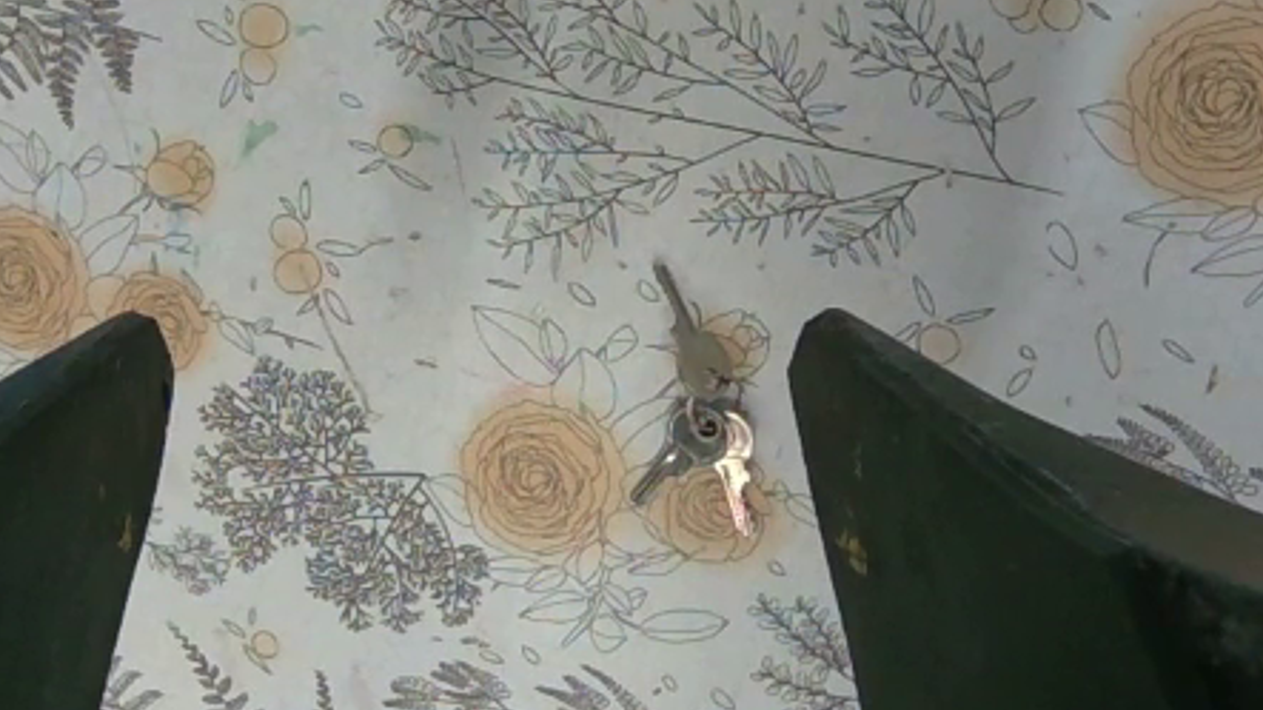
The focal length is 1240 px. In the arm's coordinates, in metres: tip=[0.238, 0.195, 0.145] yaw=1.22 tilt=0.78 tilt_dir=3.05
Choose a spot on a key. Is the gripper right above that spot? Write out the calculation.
Key: pixel (697, 426)
Going straight down, the gripper lands at: (640, 190)
Error right in the picture ~ 0.014 m
Error up in the picture ~ -0.055 m
Picture right, in the arm's axes = (cos(yaw), sin(yaw)) = (cos(1.22), sin(1.22)) = (0.344, 0.939)
Picture up, in the arm's axes = (-sin(yaw), cos(yaw)) = (-0.939, 0.344)
Move = error right * picture right + error up * picture up = 0.014 * (0.344, 0.939) + (-0.055) * (-0.939, 0.344) = (0.056, -0.006) m
Target = tip + move = (0.238, 0.195) + (0.056, -0.006) = (0.294, 0.189) m
Length of the move = sqrt(0.056**2 + (-0.006)**2) = 0.056 m
Lined up (within 0.02 m)? 0.056 >= 0.02, so no
